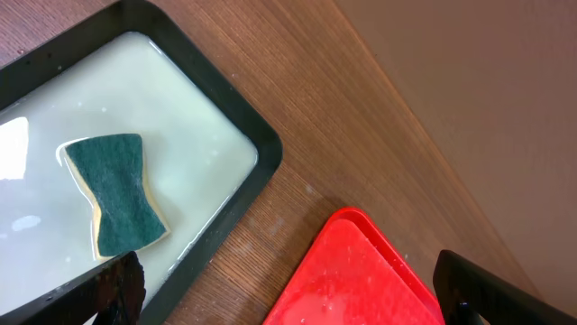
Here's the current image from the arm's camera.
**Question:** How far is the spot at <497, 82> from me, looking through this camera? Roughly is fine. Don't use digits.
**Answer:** thirty-eight centimetres

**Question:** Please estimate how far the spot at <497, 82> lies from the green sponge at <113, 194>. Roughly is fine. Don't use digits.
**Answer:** forty-five centimetres

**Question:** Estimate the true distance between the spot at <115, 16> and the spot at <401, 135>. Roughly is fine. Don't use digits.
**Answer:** forty centimetres

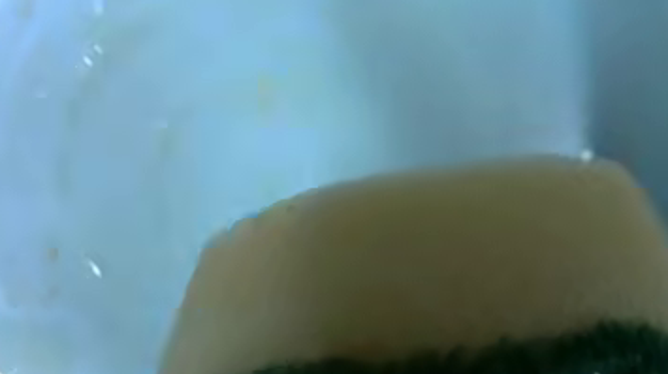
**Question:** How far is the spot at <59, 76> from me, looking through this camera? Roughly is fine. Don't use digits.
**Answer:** twelve centimetres

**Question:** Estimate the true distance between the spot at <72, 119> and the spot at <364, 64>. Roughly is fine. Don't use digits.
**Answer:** six centimetres

